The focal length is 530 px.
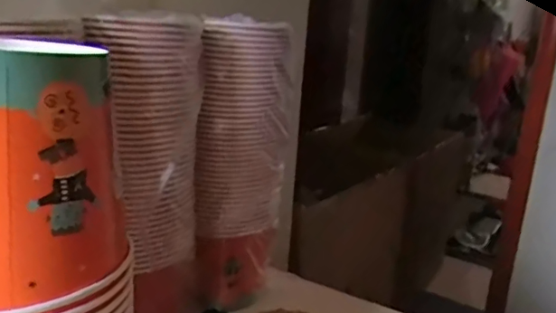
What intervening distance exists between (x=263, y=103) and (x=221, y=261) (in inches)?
9.29

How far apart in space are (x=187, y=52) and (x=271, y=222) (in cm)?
31.4

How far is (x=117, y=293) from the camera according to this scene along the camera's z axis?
13.31 inches

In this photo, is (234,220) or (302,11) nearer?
(234,220)

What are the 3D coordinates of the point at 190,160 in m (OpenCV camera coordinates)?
(-0.109, 0.005, 0.663)

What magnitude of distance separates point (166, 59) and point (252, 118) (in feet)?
0.59

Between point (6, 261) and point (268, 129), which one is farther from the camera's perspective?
point (268, 129)

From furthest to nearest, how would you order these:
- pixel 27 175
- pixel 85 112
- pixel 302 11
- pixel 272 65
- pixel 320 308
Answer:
pixel 302 11 > pixel 320 308 > pixel 272 65 > pixel 85 112 > pixel 27 175

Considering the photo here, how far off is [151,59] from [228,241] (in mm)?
300

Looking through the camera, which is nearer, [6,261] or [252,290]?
[6,261]

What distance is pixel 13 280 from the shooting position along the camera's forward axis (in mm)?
275

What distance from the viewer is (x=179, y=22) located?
1.936 feet

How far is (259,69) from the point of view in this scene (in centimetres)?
70.3

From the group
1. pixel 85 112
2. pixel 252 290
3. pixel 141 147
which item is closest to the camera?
pixel 85 112

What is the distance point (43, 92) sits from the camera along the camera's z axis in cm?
27.5

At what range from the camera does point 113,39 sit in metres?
0.56

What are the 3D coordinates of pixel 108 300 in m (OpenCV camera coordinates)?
(-0.105, 0.089, 0.328)

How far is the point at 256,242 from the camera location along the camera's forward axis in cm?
78.8

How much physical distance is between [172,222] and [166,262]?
57 mm

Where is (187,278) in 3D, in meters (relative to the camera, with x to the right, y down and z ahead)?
(-0.125, 0.168, 0.734)

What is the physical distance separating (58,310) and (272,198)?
0.51 metres

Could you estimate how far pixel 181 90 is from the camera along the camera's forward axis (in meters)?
0.61

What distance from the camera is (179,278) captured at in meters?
0.72
